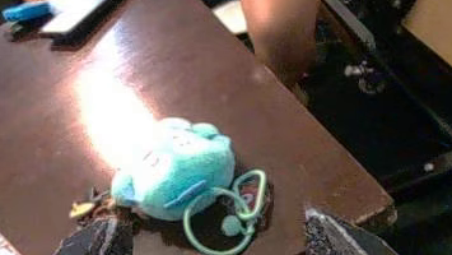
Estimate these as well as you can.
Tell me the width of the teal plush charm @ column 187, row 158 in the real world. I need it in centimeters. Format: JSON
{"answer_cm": 7.4}

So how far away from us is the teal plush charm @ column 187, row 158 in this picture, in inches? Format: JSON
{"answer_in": 12.3}

